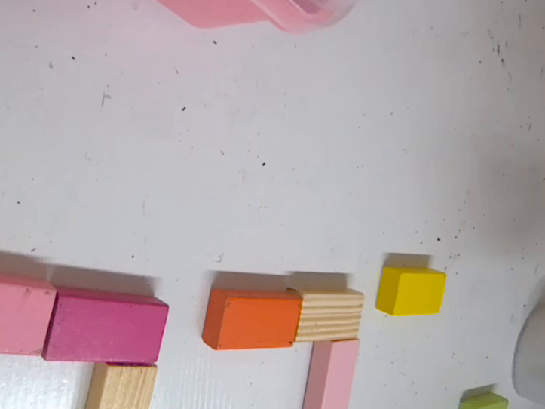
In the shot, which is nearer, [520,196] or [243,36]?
[243,36]

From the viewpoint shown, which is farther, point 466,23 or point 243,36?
point 466,23

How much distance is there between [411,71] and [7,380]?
0.317m

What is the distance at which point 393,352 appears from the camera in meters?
0.420

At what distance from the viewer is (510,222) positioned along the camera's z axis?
0.521m

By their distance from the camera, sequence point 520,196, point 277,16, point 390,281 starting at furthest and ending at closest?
point 520,196 → point 390,281 → point 277,16

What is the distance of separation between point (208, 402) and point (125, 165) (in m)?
0.143

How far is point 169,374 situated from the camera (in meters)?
0.271

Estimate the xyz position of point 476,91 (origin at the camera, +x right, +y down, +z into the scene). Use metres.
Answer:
(0.154, -0.084, 0.445)

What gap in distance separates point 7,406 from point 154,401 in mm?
80

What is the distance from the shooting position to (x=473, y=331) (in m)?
0.506

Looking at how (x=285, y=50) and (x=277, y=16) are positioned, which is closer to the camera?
(x=277, y=16)

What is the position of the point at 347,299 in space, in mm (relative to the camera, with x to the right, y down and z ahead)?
(44, 58, 347)

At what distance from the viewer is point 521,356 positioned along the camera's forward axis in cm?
56.6

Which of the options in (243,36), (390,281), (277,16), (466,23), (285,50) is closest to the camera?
(277,16)

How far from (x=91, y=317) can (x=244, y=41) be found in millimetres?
156

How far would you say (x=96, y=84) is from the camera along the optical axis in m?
0.218

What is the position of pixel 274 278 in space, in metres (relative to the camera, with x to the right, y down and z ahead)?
(-0.002, 0.043, 0.317)

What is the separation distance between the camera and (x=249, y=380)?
31.5 cm

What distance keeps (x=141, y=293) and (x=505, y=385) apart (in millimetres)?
449

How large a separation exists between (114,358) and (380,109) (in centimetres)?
23.5

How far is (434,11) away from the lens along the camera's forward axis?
0.389m

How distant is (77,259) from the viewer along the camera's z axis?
0.733ft
